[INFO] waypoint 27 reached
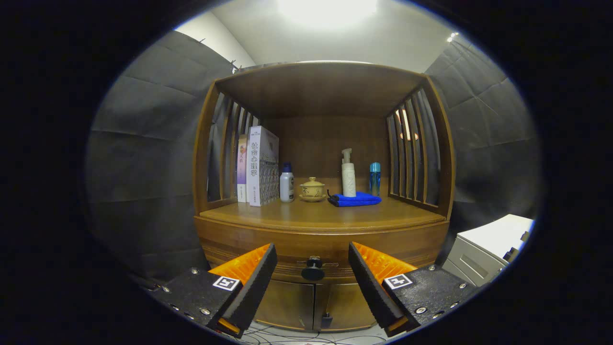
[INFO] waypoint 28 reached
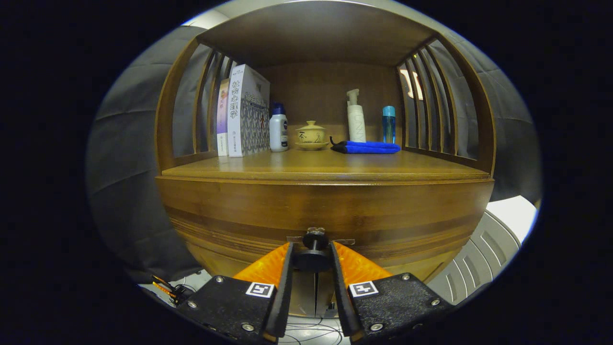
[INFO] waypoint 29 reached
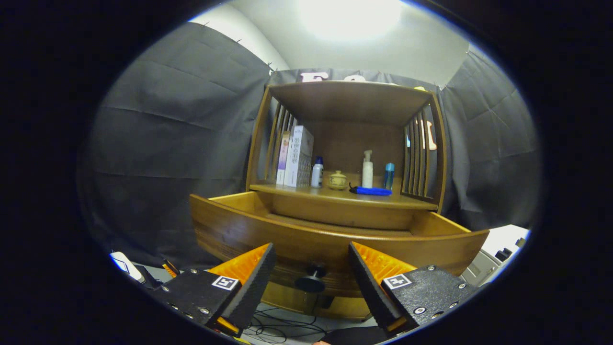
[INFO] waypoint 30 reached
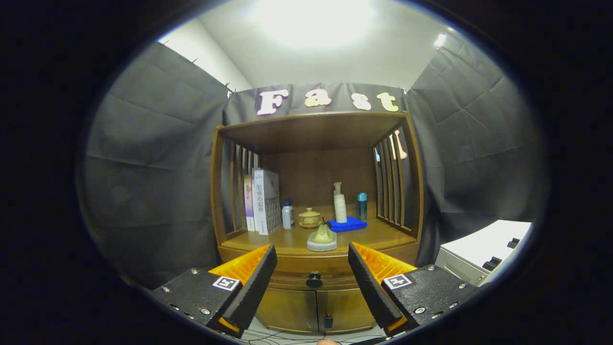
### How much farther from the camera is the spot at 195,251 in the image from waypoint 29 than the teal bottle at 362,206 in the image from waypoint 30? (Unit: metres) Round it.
0.14 meters

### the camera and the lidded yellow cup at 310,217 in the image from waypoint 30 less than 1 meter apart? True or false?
true

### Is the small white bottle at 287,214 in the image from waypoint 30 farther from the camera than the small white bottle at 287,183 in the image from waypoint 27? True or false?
true

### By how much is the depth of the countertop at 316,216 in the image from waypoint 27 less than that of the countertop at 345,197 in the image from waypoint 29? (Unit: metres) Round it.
0.07 meters

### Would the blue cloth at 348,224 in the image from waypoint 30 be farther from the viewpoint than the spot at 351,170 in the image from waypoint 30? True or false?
false

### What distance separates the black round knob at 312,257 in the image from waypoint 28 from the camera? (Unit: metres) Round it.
~0.12 meters

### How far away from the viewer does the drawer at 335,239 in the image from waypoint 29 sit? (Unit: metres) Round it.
~0.15 meters

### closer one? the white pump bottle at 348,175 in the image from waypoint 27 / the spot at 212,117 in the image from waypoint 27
the spot at 212,117 in the image from waypoint 27

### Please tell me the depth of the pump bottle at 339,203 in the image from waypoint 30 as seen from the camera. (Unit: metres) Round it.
~0.59 meters

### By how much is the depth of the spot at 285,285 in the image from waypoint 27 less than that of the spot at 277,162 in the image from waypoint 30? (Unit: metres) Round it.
0.48 meters

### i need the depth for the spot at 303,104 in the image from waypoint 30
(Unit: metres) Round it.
~1.27 meters

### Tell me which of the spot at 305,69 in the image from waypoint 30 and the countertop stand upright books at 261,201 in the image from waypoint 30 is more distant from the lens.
the spot at 305,69 in the image from waypoint 30

